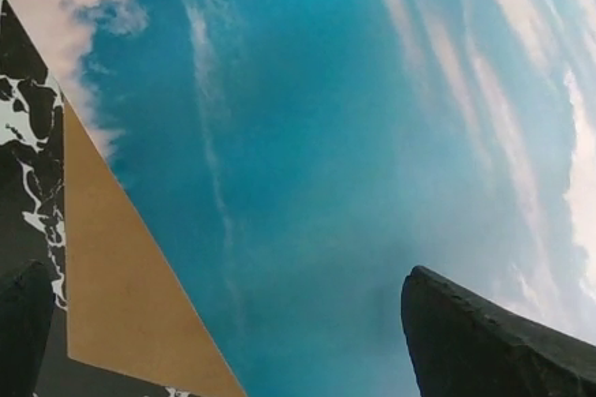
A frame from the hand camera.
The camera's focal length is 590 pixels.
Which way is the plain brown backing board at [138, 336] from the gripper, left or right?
The lateral correction needed for the plain brown backing board at [138, 336] is to the left.
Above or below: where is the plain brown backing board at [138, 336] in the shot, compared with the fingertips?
The plain brown backing board at [138, 336] appears below the fingertips in the shot.
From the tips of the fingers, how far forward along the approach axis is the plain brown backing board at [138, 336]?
In the gripper's forward direction, the gap from the tips to the plain brown backing board at [138, 336] measures 0.020 m.
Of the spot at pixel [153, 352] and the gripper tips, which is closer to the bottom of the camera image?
The spot at pixel [153, 352] is nearer the bottom of the camera image than the gripper tips.
